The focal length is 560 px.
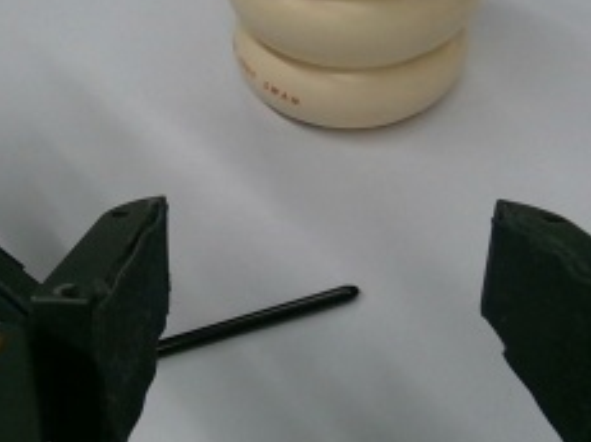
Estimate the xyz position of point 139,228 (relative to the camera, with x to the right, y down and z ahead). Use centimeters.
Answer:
(-2.4, 0.1, 8.5)

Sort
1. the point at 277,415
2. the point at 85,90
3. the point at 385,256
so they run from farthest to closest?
the point at 85,90 → the point at 385,256 → the point at 277,415

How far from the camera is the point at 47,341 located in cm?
6.6

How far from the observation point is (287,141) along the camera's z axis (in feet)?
0.769

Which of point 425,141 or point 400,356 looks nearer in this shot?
point 400,356

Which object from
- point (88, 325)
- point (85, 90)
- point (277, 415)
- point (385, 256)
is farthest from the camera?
point (85, 90)

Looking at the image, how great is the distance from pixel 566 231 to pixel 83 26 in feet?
0.903

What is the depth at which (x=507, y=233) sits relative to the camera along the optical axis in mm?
92

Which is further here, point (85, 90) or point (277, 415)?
point (85, 90)

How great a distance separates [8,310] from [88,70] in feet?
0.476

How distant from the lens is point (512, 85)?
0.820 ft

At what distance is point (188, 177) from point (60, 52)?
11.6 cm

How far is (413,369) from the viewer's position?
0.585 feet

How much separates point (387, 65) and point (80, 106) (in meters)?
0.143

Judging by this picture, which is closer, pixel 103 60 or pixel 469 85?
pixel 469 85

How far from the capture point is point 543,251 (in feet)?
0.273

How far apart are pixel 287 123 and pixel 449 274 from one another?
0.094 m

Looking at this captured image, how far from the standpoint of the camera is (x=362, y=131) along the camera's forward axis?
0.237 m

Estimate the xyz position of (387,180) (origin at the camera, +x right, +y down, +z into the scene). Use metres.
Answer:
(0.036, -0.016, 0.221)

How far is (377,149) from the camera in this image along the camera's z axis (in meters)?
0.230

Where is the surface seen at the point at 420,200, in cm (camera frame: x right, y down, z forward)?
(4.8, -0.8, 21.5)

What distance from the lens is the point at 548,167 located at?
8.74 inches

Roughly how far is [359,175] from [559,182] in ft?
0.251
